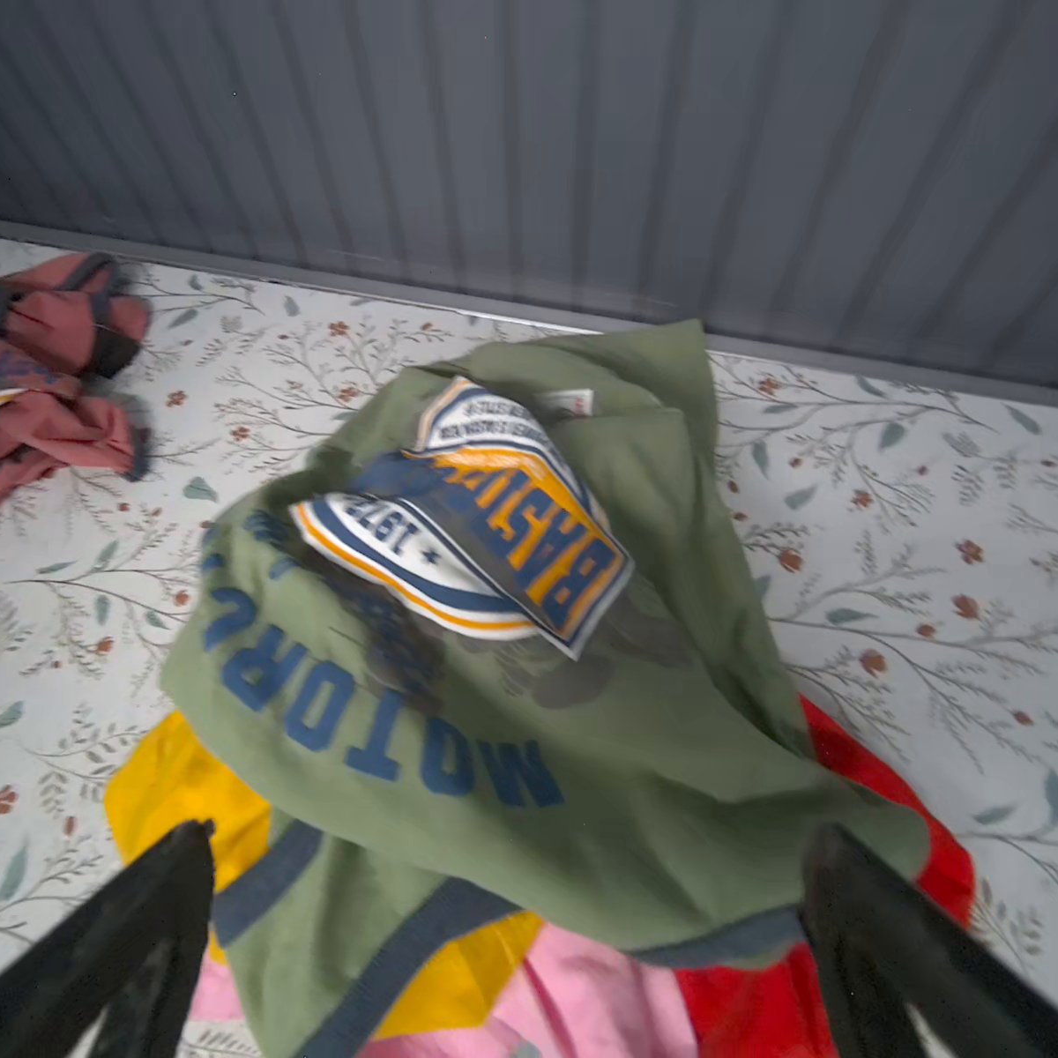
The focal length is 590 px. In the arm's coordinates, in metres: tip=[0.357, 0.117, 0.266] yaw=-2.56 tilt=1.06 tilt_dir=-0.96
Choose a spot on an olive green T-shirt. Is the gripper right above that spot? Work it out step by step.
Olive green T-shirt: pixel (473, 733)
Spot straight below the gripper: (519, 895)
Offset right in the image: about -0.016 m
Offset up in the image: about 0.048 m
Image right, in the arm's axes = (cos(yaw), sin(yaw)) = (cos(-2.56), sin(-2.56)) = (-0.836, -0.549)
Image up, in the arm's axes = (-sin(yaw), cos(yaw)) = (0.549, -0.836)
Move = offset right * image right + offset up * image up = -0.016 * (-0.836, -0.549) + 0.048 * (0.549, -0.836) = (0.040, -0.031) m
Goal = tip + move = (0.357, 0.117) + (0.040, -0.031) = (0.397, 0.086) m
Distance to move = sqrt(0.040^2 + (-0.031)^2) = 0.051 m
Lined up (within 0.02 m)? 0.051 >= 0.02, so no
